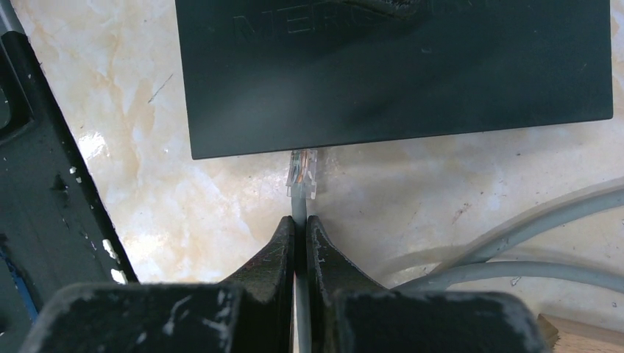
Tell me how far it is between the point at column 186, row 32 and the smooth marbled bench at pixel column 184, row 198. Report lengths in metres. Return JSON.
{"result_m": 0.080}
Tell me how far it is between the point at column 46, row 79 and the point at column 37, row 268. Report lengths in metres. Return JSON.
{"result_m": 0.107}
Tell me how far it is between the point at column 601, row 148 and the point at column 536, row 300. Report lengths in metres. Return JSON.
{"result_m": 0.071}
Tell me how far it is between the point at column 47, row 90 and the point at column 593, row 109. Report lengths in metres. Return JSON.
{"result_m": 0.253}
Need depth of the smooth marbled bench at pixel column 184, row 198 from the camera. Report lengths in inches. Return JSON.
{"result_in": 6.5}
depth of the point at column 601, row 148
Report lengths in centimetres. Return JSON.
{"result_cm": 13.2}
